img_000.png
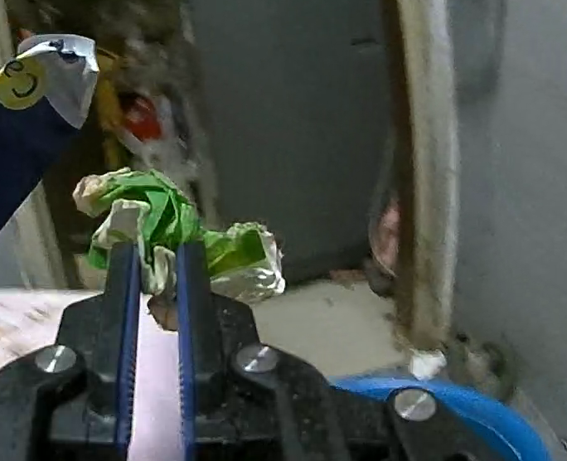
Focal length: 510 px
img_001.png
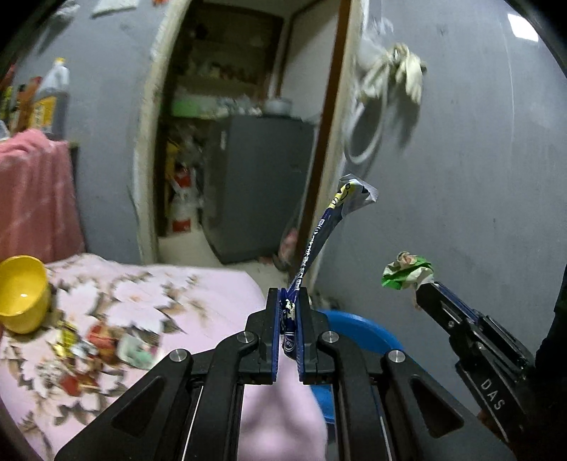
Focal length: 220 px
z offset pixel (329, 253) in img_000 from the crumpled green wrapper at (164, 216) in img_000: 119.3 cm
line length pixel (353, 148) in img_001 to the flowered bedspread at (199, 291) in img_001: 79.4 cm
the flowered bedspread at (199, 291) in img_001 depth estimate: 29.8 cm
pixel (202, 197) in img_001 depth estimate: 154.0 cm
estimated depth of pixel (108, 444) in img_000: 6.9 cm
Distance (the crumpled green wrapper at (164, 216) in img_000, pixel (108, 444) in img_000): 8.0 cm
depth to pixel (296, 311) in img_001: 10.0 cm
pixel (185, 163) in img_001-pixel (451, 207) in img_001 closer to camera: Pixel (451, 207) in img_001
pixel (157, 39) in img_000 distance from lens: 155.6 cm
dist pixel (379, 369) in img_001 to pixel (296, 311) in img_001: 4.9 cm
